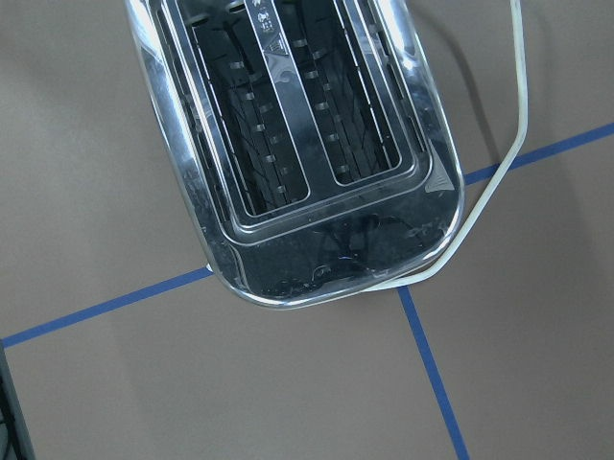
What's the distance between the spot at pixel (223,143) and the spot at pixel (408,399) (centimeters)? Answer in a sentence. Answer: The distance separating the spot at pixel (223,143) and the spot at pixel (408,399) is roughly 30.0 centimetres.
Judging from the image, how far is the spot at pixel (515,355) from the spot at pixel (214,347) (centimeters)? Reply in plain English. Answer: Straight-line distance, the spot at pixel (515,355) to the spot at pixel (214,347): 28.5 centimetres.
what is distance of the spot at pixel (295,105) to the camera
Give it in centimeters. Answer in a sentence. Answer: The estimated depth of the spot at pixel (295,105) from the camera is 25.4 centimetres.
